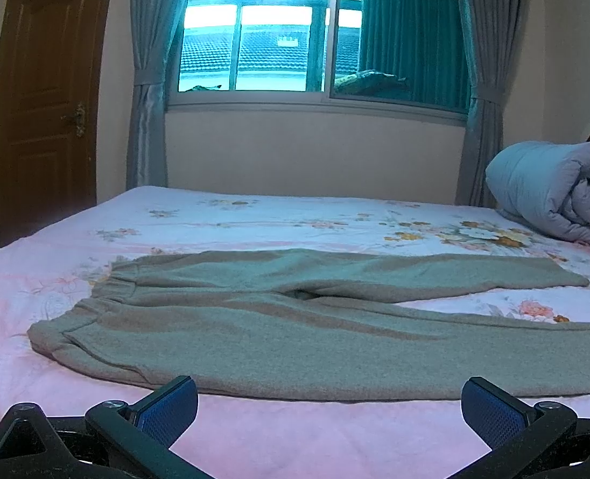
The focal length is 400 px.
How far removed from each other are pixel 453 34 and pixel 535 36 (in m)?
0.47

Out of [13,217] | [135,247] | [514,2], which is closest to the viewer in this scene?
[135,247]

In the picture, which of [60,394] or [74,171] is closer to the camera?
[60,394]

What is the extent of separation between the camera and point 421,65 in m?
1.92

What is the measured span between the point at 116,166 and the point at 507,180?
1766 mm

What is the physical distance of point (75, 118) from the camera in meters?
1.86

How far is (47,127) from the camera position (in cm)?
186.5

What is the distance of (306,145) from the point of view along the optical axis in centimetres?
191.1

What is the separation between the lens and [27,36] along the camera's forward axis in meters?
1.75

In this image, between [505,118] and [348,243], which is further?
[505,118]

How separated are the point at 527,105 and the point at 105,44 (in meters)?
2.23

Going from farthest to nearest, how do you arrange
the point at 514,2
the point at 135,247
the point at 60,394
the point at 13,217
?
the point at 13,217 > the point at 514,2 > the point at 135,247 > the point at 60,394

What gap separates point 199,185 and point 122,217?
0.97 m

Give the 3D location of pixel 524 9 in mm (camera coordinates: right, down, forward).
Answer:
(1178, -1284, 1660)

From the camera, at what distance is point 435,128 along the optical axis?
6.242 feet

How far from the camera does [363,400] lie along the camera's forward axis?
297mm

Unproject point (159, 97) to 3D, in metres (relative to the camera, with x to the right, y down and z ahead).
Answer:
(-0.654, -0.689, 1.790)

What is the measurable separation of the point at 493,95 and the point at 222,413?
2021 millimetres

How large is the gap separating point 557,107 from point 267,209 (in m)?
1.62

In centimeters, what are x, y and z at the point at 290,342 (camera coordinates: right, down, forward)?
(-0.4, 9.7, 37.6)

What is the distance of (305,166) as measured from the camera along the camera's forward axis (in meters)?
1.92

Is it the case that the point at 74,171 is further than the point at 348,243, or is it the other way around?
the point at 74,171

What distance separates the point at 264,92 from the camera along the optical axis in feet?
6.25
